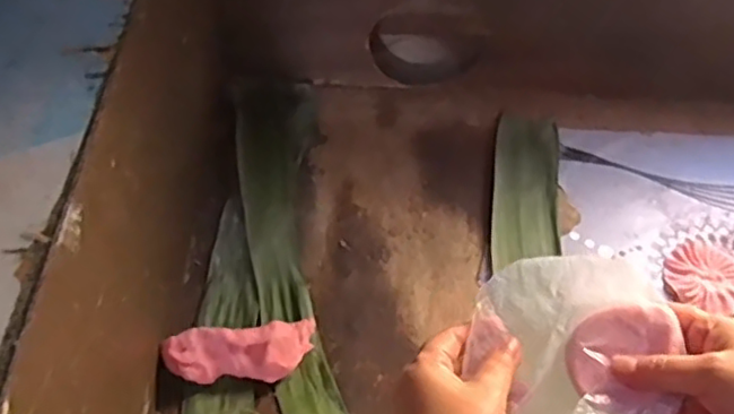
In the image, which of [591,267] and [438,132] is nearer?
[591,267]

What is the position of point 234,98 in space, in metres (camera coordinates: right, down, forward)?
(-0.140, -0.114, 0.743)

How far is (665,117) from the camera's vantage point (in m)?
0.809

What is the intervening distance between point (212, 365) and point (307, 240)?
0.149 m

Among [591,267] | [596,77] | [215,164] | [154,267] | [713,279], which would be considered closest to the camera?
[591,267]

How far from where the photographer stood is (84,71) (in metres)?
0.432

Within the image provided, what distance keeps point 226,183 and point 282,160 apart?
0.216 ft

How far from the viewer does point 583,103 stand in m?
0.807

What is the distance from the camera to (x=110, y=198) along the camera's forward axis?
0.433 m

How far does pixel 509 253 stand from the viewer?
653 mm

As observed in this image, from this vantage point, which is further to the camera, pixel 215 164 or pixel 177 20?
pixel 215 164

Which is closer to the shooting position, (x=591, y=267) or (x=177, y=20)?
(x=591, y=267)

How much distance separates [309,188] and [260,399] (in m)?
0.213

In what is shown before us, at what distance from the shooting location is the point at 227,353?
0.555 meters

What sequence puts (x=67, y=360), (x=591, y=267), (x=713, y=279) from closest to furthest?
(x=67, y=360) → (x=591, y=267) → (x=713, y=279)

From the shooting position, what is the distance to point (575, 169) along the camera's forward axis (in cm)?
71.3

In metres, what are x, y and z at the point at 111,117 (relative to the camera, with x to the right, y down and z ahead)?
(-0.156, -0.055, 0.431)

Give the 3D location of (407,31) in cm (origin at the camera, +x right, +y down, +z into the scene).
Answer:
(4.4, -19.5, 77.5)

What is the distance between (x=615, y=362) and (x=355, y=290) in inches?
10.42

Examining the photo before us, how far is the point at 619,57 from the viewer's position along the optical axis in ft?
2.461

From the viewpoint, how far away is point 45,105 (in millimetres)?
414

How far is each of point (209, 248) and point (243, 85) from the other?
0.629 feet

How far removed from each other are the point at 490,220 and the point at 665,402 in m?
0.298
